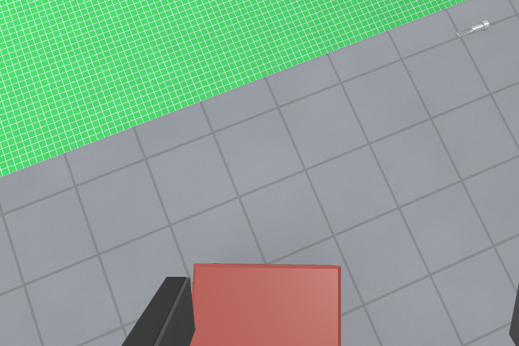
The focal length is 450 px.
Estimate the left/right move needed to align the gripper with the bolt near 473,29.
right: 67 millimetres
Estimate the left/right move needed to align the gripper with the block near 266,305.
left: 25 millimetres
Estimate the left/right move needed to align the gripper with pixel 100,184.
left: 104 millimetres
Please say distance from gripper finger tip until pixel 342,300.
83 millimetres
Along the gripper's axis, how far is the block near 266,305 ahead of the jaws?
26 millimetres
